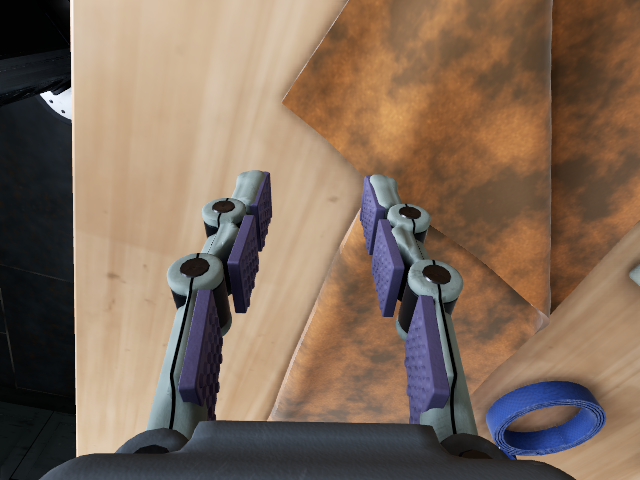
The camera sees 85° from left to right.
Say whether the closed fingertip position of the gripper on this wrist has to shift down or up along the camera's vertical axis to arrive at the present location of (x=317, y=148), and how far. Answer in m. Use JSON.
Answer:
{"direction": "up", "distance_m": 0.046}

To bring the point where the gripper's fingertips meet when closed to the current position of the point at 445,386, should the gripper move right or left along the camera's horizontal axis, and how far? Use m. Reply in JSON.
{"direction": "right", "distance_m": 0.027}

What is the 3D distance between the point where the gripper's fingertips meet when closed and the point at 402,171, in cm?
7.8

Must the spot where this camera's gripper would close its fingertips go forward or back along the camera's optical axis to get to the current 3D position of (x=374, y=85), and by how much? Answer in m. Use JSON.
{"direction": "forward", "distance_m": 0.043}

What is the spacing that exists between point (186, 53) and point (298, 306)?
189 millimetres

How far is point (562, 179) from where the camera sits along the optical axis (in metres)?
0.22

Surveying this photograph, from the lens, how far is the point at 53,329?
1620mm

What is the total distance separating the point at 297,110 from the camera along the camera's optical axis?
0.628 feet

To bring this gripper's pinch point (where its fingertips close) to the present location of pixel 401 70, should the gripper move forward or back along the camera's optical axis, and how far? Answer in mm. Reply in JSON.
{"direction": "forward", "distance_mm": 34}

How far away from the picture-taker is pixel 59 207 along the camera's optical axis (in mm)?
1260

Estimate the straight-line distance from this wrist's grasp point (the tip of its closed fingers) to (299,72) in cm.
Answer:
9.3

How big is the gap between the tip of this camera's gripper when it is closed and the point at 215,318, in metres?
0.06

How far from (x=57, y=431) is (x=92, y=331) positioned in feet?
6.72

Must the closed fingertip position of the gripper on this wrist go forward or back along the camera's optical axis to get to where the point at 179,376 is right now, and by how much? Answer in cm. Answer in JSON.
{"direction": "back", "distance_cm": 6.9}

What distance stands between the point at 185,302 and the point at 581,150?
0.23 meters

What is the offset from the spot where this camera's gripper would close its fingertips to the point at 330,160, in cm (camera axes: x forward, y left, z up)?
(7.3, -0.8, 4.0)

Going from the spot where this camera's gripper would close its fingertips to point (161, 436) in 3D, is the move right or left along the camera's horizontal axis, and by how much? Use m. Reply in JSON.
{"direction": "left", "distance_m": 0.026}

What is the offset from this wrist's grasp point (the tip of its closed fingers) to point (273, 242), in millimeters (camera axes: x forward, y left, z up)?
(107, 32, -11)

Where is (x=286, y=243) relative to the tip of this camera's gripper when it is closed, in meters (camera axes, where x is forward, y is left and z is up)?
(0.108, 0.022, -0.011)

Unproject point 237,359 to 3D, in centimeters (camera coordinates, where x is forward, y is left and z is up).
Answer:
(31.9, 7.6, -11.0)
